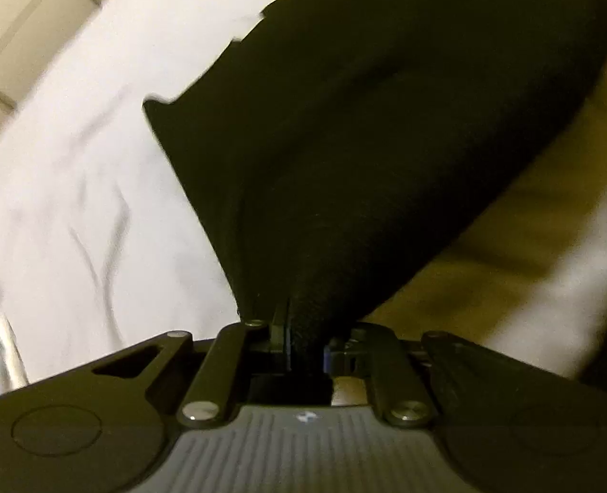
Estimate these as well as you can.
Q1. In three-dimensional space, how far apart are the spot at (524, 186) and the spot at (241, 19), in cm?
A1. 46

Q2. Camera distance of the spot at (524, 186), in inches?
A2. 8

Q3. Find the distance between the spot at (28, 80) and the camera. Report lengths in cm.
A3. 148

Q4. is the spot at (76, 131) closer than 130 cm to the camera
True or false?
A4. true

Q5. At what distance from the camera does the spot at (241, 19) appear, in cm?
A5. 45

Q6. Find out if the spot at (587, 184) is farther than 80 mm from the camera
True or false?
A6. true

